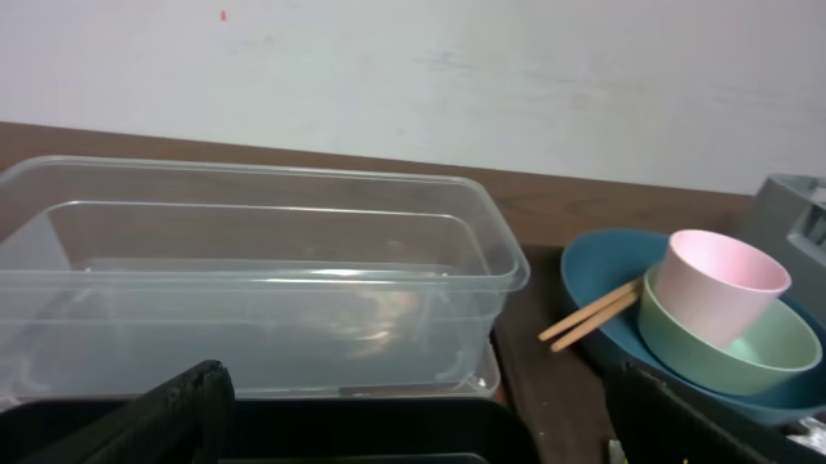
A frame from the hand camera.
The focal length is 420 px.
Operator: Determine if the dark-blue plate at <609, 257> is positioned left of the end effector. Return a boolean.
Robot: False
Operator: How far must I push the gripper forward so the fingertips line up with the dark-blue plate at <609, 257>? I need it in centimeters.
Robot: Close to 28.4 cm.
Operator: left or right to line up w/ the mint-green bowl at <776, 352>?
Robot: It's right for the mint-green bowl at <776, 352>.
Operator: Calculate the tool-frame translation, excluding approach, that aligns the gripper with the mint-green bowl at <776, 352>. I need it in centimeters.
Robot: It's 27.7 cm right and 15.0 cm down.
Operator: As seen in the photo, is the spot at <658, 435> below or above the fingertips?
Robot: The spot at <658, 435> appears below the fingertips in the photo.
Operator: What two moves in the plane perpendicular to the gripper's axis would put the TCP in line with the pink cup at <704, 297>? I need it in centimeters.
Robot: Shift 20.0 cm right and 9.5 cm down.
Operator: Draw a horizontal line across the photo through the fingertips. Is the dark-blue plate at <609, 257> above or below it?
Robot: The dark-blue plate at <609, 257> appears above the fingertips in the photo.
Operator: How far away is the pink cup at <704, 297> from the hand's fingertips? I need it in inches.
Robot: Around 11.0 in to the pink cup at <704, 297>.
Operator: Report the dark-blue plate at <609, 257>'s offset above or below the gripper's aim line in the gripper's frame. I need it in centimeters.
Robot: Shift 12.8 cm down.
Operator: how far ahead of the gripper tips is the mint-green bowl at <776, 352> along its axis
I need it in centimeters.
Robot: That'd be 17.6 cm.
